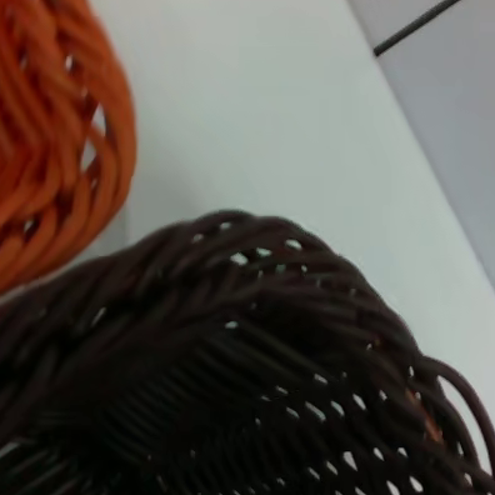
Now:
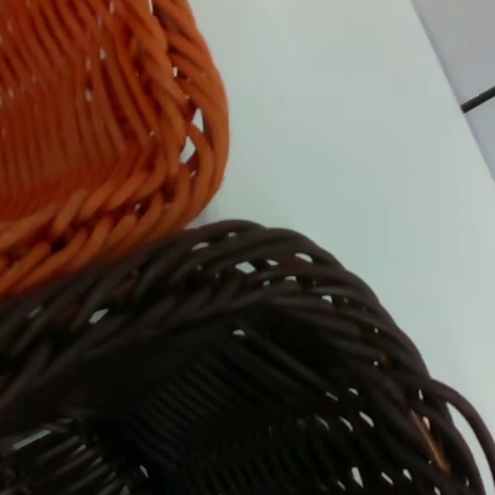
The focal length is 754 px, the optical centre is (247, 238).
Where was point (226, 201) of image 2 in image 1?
hidden
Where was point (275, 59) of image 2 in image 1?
out of view
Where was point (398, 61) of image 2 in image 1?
[305, 3]
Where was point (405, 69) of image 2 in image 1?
[313, 11]
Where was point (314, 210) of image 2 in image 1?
[219, 163]
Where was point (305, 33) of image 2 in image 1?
out of view
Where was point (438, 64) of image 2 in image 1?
[347, 6]
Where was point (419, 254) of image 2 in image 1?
[334, 207]
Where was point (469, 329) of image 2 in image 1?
[389, 283]
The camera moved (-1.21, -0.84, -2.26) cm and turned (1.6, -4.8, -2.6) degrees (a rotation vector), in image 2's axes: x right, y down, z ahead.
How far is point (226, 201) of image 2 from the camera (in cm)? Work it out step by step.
Match in image 1: hidden, so can't triangulate
Depth by eye ~ 27.3 cm
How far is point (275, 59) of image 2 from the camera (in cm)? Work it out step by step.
Match in image 1: out of view, so can't triangulate
Depth by eye ~ 29.9 cm
